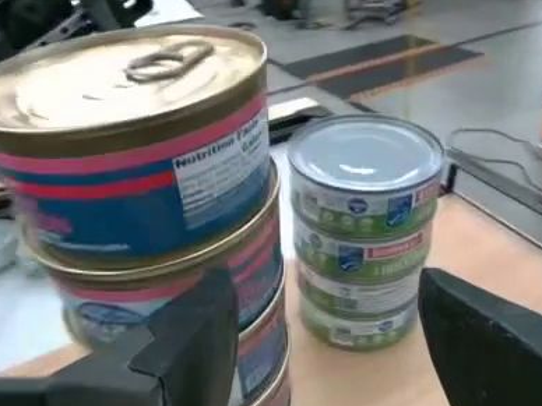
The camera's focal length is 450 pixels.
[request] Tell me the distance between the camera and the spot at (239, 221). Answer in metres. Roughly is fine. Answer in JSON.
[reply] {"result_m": 0.14}
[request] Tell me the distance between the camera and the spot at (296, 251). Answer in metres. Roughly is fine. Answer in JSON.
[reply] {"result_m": 0.27}
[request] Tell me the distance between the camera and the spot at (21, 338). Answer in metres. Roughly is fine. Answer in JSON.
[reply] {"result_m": 0.52}
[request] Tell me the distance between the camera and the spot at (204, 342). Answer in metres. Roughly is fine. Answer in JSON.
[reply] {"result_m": 0.08}
